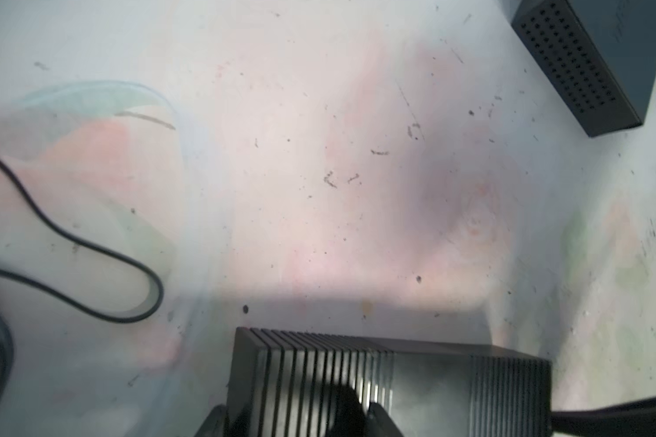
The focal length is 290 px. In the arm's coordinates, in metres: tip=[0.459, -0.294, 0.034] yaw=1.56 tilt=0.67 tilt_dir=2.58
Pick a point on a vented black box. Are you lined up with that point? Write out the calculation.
Vented black box: at (592, 19)
Going straight down, the gripper lands at: (292, 417)
Error right in the image ≈ 0.183 m
Error up in the image ≈ 0.179 m
Image right, in the arm's axes = (cos(yaw), sin(yaw)) = (cos(1.56), sin(1.56)) = (0.011, 1.000)
Image up, in the arm's axes = (-sin(yaw), cos(yaw)) = (-1.000, 0.011)
Move = error right * image right + error up * image up = 0.183 * (0.011, 1.000) + 0.179 * (-1.000, 0.011) = (-0.177, 0.185) m
New position = tip + move = (0.459, -0.294) + (-0.177, 0.185) = (0.282, -0.109) m
Distance to move = sqrt((-0.177)^2 + 0.185^2) = 0.256 m
Lined up (within 0.02 m)? 0.256 >= 0.02, so no
